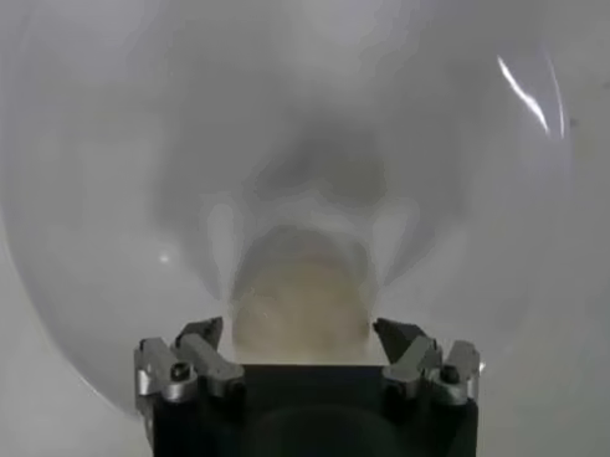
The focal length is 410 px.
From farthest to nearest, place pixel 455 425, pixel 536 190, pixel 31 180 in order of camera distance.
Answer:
pixel 536 190
pixel 31 180
pixel 455 425

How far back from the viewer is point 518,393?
287mm

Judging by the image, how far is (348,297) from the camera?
25.5 centimetres

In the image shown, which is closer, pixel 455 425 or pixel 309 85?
pixel 455 425

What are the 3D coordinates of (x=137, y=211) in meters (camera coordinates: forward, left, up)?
(0.226, 0.096, 0.010)

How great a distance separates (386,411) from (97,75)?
0.694 ft

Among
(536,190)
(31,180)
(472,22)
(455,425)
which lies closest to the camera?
(455,425)

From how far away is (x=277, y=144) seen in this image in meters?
0.24

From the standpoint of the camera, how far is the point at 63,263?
0.22 meters

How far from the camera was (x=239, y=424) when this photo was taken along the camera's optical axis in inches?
5.10

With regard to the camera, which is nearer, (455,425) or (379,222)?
(455,425)

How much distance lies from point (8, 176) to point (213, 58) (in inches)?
5.04

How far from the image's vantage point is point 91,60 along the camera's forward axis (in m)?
0.21

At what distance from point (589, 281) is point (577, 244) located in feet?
0.09

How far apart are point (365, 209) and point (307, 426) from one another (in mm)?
150

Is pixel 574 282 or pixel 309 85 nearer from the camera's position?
pixel 309 85

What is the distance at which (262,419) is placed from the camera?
0.432 ft

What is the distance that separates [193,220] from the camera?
0.23 meters

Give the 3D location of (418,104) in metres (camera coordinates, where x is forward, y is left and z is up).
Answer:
(0.248, -0.067, 0.074)

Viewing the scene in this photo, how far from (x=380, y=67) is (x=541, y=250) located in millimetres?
158

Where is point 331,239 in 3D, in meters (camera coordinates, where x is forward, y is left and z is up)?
(0.251, -0.016, -0.006)

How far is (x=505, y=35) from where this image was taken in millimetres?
239

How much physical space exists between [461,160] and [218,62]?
0.16 metres
